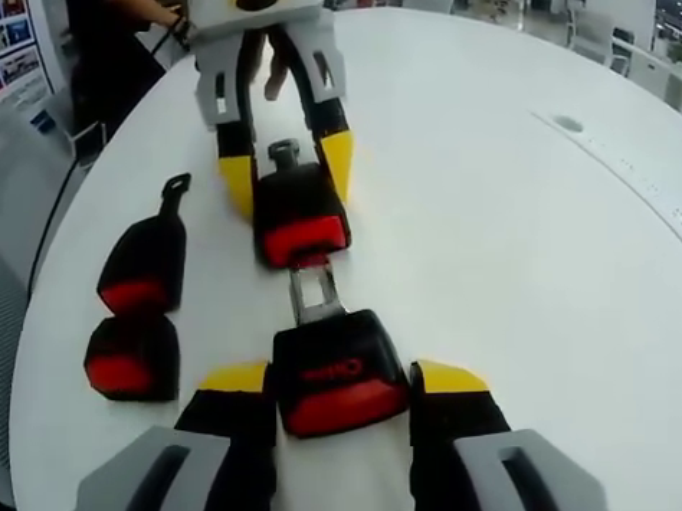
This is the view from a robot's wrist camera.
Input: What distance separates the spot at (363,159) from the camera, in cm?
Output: approx. 24.1 centimetres
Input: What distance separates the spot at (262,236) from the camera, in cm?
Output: approx. 16.3 centimetres
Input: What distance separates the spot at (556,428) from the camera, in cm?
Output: approx. 9.6 centimetres
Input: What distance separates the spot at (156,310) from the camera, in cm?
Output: approx. 14.8 centimetres
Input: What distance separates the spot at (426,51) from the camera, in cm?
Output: approx. 48.2 centimetres
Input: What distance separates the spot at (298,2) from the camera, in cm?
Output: approx. 11.3 centimetres
